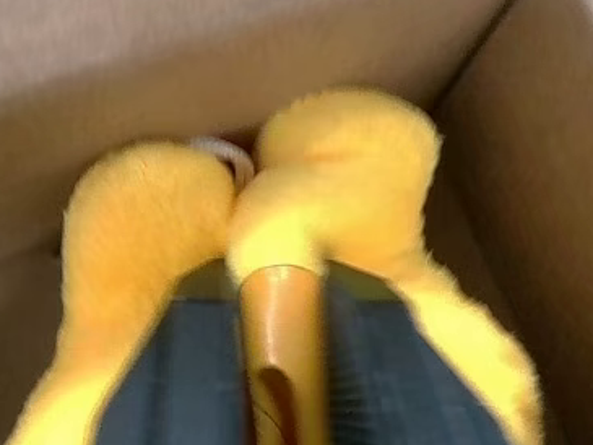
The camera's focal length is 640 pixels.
Operator: what depth is the surface at (444, 362) at
Roughly is fine.
Robot: Relative to the camera, the surface at (444, 362) sits at a depth of 0.07 m.
Operator: Depth estimate for the surface at (134, 208), please. Roughly is fine.
Robot: Looking through the camera, the surface at (134, 208) is about 0.10 m away.
Operator: Which is closest to the camera between the surface at (262, 114) and the surface at (317, 273)?
Robot: In this photo, of the surface at (262, 114) and the surface at (317, 273), the one closer to the camera is the surface at (317, 273).
Operator: Estimate the distance between the camera and the surface at (364, 353). Roughly is fine.
Robot: The surface at (364, 353) is at a depth of 0.07 m.
Operator: In three-dimensional space, how far apart are the surface at (134, 208) and the surface at (354, 211)? Roughly is fine.
Robot: A string stretched from the surface at (134, 208) to the surface at (354, 211) would measure 0.03 m.
Operator: Estimate the real-world distance between the surface at (262, 114) and the surface at (364, 353). Roughly is fine.
Robot: The actual distance between the surface at (262, 114) and the surface at (364, 353) is close to 0.06 m.
Operator: Is the surface at (314, 163) less than 0.2 m from the camera? (Y/N)
Robot: Y.
